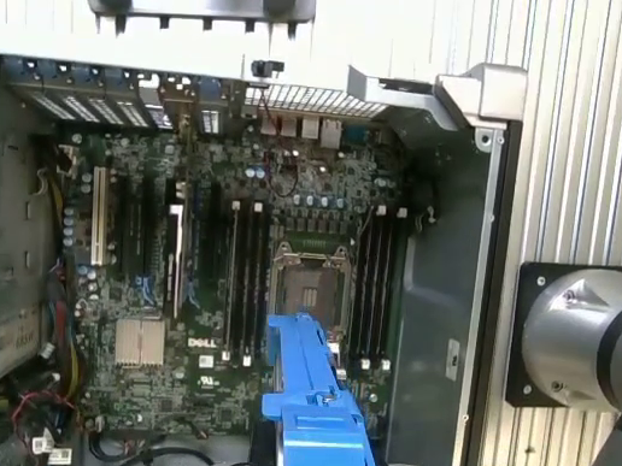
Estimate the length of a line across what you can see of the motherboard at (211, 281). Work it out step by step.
True size ≈ 30.3 cm
Endpoints: (72, 286), (394, 276)
Size in pixels = √((394 - 72)² + (286 - 276)²) = 322 px
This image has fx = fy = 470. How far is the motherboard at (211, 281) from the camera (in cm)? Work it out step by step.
Distance = focal length × true size / size in pixels = 470 × 30.3 / 322 = 44.2 cm
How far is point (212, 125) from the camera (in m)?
0.386
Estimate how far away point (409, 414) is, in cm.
43.1
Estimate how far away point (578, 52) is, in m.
0.479
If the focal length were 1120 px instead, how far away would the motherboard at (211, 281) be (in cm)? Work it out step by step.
Distance = focal length × true size / size in pixels = 1120 × 30.3 / 322 = 105.4 cm
